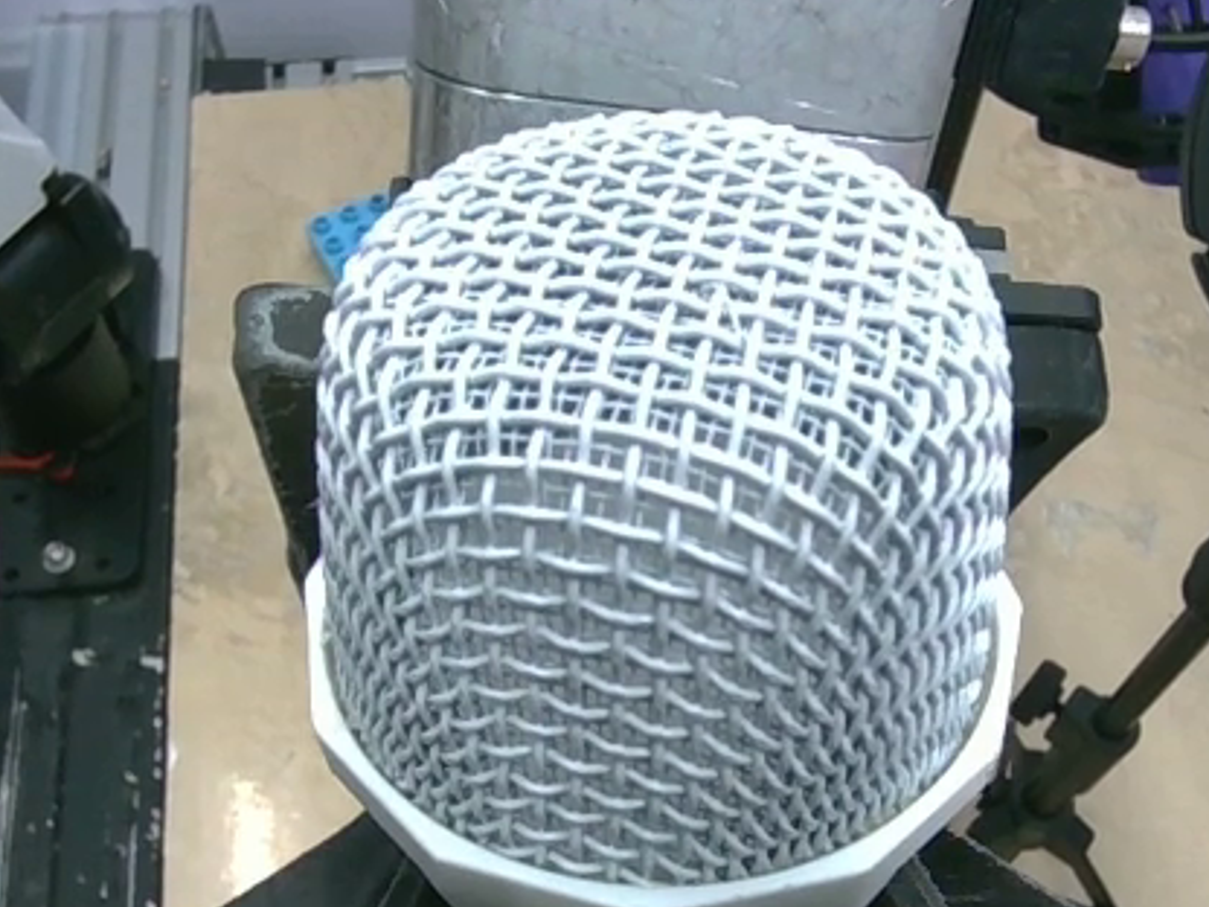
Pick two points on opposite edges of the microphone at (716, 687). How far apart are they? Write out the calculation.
Physical size ≈ 4.5 cm
Opposite edges: (313, 703), (1013, 676)
Apparent size = √((1013 - 313)² + (703 - 676)²) = 701 px
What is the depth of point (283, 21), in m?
0.773
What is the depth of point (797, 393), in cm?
6.2
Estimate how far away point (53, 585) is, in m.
0.564
